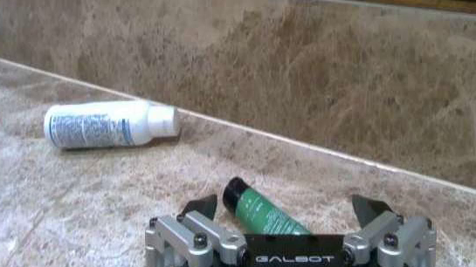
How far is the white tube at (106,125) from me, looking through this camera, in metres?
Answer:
Close to 0.302 metres.
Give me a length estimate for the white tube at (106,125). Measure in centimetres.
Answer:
Around 14.1 centimetres long.
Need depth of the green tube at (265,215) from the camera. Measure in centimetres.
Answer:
22.6 centimetres from the camera.
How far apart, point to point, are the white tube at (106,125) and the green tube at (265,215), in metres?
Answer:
Approximately 0.194 metres.
